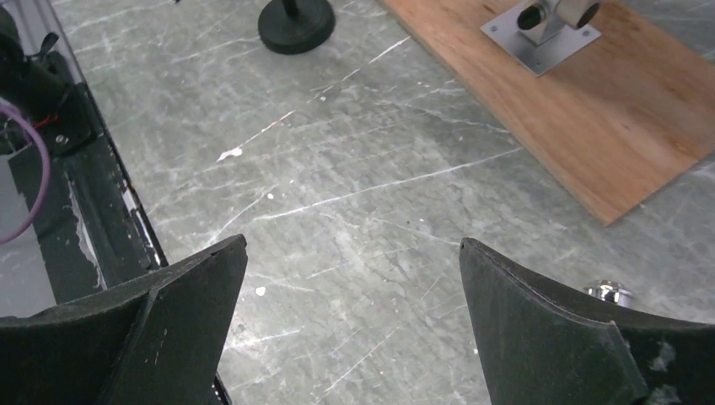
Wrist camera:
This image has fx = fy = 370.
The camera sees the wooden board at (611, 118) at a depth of 15.3 in.
